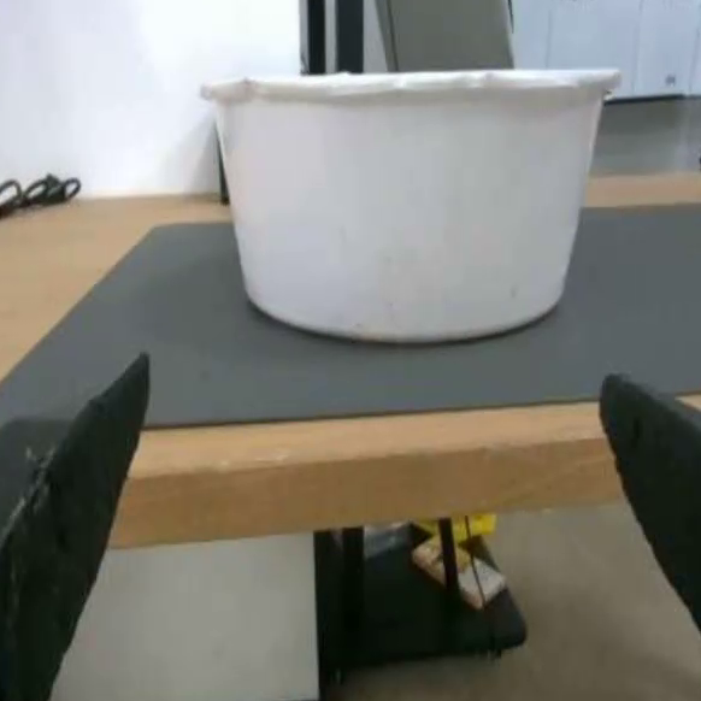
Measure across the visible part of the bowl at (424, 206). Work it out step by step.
Actual span: about 18.8 cm
Endpoints: (231, 213), (583, 202)
Span in pixels = sqrt((583 - 231)^2 + (213 - 202)^2) = 352 px
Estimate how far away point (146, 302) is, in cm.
38.3
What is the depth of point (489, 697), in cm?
120.8
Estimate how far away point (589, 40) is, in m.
2.837
